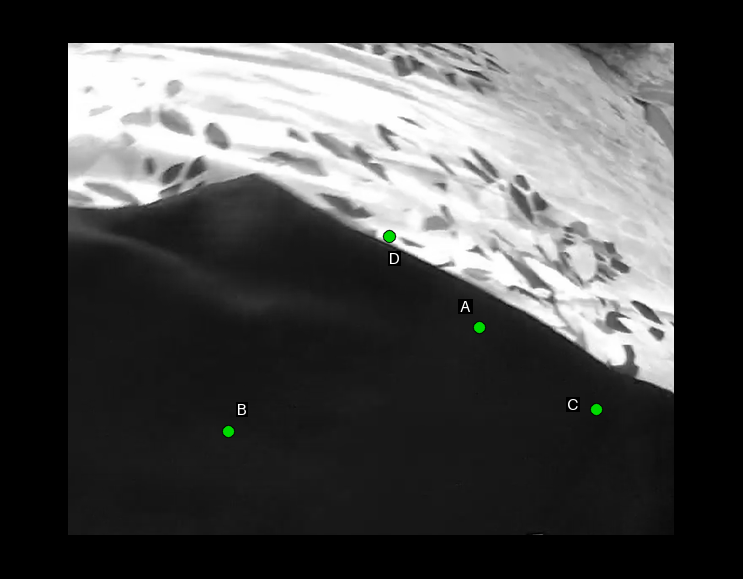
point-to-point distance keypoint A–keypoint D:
86 mm
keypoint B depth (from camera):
160 mm
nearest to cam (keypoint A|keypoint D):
Keypoint A
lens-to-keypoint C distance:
250 mm
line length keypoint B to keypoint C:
190 mm
